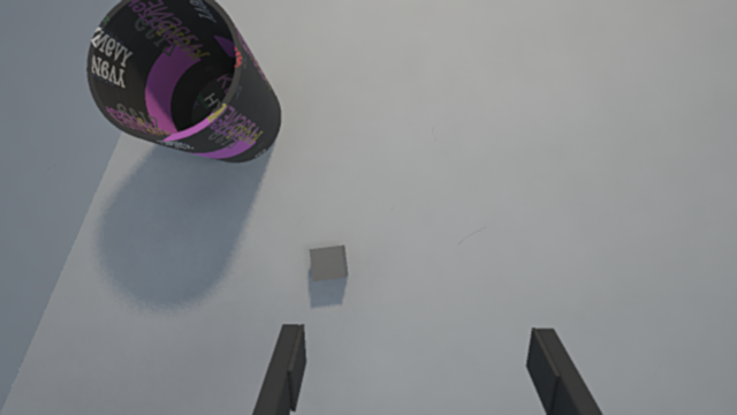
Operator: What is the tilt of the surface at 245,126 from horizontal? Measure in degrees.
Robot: 86
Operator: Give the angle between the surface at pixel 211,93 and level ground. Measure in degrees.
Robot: 0
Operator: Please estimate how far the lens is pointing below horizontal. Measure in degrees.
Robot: 84
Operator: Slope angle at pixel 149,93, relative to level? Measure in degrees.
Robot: 86
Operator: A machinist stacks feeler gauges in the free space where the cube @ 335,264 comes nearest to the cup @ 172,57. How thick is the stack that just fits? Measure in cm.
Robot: 7.6
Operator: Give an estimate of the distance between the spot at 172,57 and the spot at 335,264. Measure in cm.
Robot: 16.5
